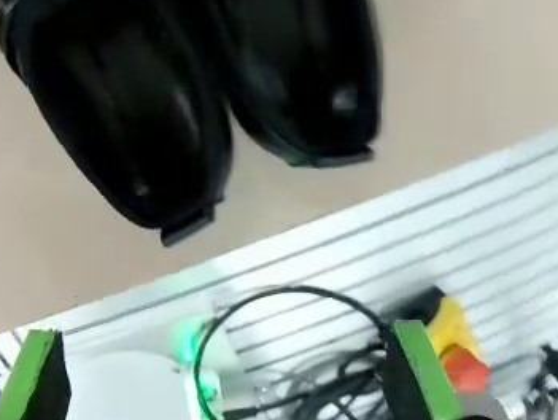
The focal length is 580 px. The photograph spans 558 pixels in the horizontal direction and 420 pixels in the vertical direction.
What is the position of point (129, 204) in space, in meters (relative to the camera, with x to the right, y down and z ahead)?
(-0.057, -0.002, 0.216)

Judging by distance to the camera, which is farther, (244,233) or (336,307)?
(336,307)

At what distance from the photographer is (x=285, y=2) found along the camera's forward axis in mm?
197

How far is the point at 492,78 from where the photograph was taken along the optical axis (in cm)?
32.9

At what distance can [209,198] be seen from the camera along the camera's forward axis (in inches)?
8.81

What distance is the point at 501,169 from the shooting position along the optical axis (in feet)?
1.743

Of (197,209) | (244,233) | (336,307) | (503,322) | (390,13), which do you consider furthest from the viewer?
(503,322)

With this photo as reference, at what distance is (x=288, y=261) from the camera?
0.525 metres

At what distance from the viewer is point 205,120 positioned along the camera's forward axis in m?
0.210

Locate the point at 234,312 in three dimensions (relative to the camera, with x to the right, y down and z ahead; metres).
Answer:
(-0.041, 0.096, 0.535)

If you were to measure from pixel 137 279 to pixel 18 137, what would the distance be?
11.1 cm

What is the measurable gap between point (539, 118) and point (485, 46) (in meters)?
0.068

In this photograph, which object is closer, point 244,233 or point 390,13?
point 390,13

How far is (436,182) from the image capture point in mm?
523

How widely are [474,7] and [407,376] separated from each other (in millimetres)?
248

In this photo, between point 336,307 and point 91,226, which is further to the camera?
point 336,307

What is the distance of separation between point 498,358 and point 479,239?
194 millimetres

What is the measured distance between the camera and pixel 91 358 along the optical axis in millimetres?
527

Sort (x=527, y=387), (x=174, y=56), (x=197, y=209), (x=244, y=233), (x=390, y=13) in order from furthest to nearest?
(x=527, y=387), (x=244, y=233), (x=390, y=13), (x=197, y=209), (x=174, y=56)

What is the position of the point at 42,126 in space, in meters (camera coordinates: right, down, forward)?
(-0.125, -0.044, 0.286)

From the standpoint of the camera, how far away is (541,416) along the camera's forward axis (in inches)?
25.77

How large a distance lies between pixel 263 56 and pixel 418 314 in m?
0.432

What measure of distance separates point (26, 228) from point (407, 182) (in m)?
0.229
